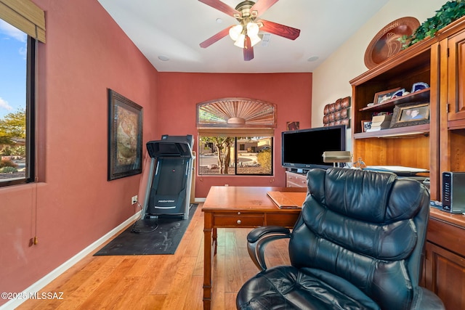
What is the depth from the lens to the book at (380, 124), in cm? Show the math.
Edges: (366, 131), (391, 115)
Actual size across the view ≈ 28.7 cm
Apparent size = sqrt((391 - 366)^2 + (131 - 115)^2) = 30 px
Focal length ≈ 180 px
Depth = focal length * actual size / apparent size = 180 * 28.7 / 30 = 172.2 cm
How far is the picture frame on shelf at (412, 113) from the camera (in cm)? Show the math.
Edges: (391, 117), (429, 112)
Actual size across the view ≈ 32.8 cm
Apparent size = sqrt((429 - 391)^2 + (117 - 112)^2) = 38 px
Depth = focal length * actual size / apparent size = 180 * 32.8 / 38 = 155.4 cm
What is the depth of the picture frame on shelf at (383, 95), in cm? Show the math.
Edges: (374, 104), (400, 87)
Actual size across the view ≈ 30.3 cm
Apparent size = sqrt((400 - 374)^2 + (104 - 87)^2) = 31 px
Depth = focal length * actual size / apparent size = 180 * 30.3 / 31 = 175.9 cm
